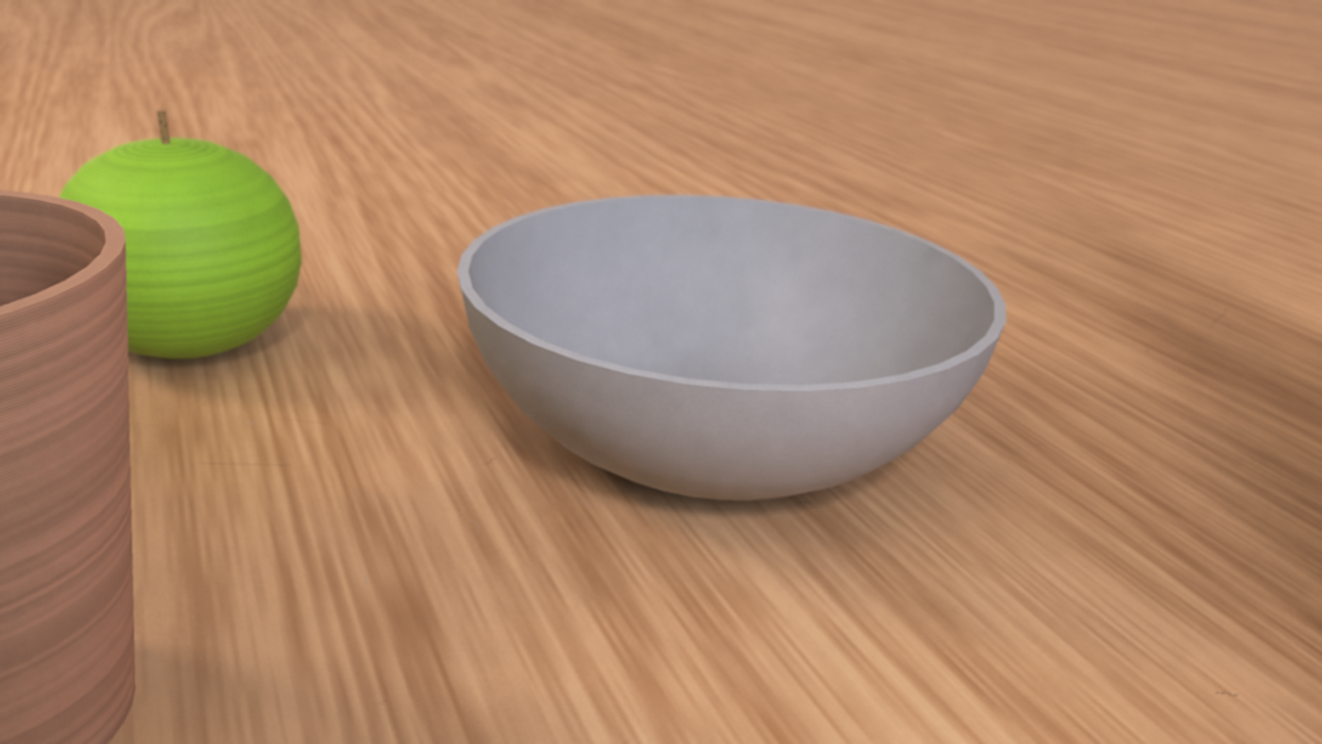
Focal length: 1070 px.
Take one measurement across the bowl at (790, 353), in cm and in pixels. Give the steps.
True size: about 13.1 cm
Opposite edges: (469, 327), (984, 370)
Size in the image = sqrt((984 - 469)^2 + (370 - 327)^2) = 517 px
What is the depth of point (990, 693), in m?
0.233
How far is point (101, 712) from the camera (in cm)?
20.0
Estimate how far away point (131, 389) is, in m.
0.336
